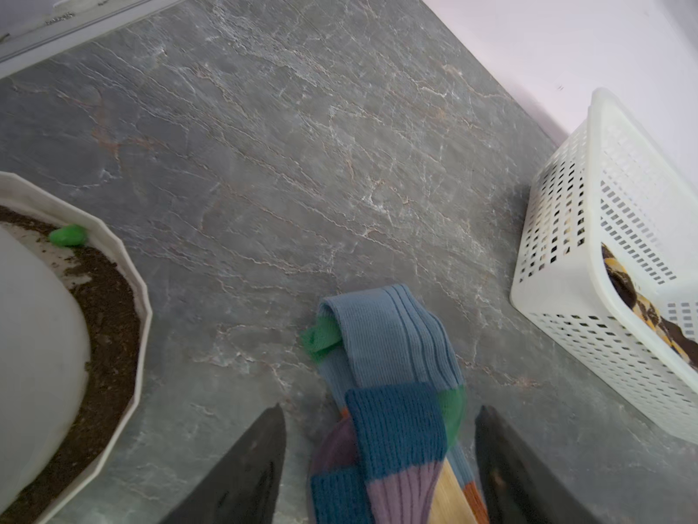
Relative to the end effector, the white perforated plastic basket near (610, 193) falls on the right.
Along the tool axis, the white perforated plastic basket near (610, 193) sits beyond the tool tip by 30.7 cm.
